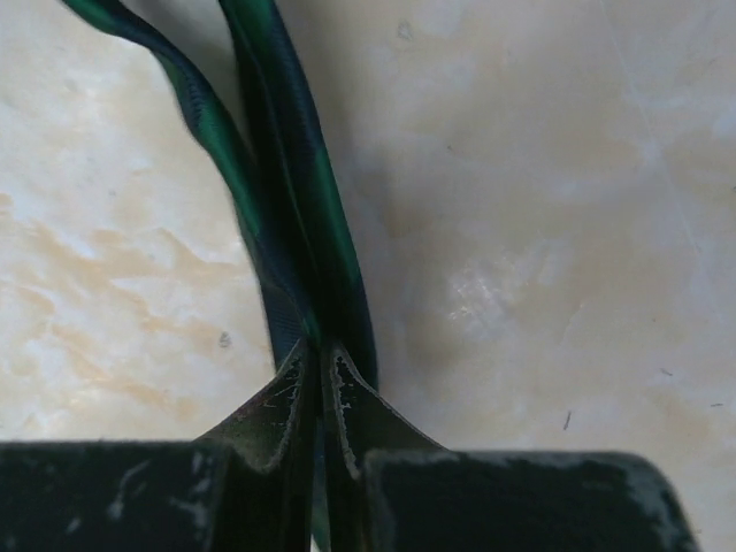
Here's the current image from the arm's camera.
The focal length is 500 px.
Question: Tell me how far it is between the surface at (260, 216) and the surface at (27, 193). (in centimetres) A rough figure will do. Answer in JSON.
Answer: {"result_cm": 8}

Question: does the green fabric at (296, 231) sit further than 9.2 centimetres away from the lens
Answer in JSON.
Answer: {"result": true}

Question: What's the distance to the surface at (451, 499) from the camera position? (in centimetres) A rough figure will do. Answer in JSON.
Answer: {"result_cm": 3}

